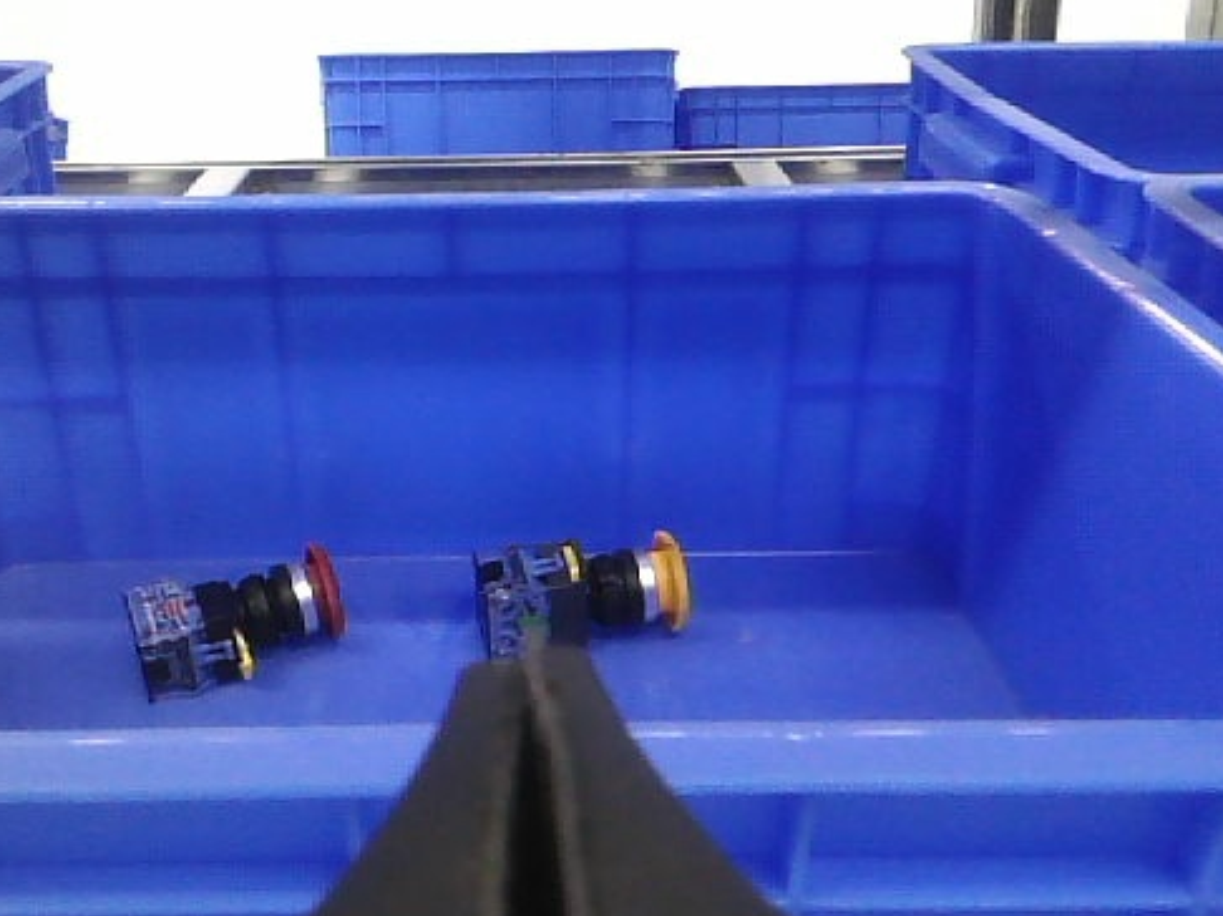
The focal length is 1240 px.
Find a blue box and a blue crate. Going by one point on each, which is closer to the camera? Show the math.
Blue box: at (982, 700), depth ≈ 44.4 cm
Blue crate: at (479, 99), depth ≈ 150.9 cm
Depths: 44.4 < 150.9
Closer to the camera: blue box
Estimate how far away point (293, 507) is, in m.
0.52
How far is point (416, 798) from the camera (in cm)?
8.7
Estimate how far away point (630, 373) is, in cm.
49.7
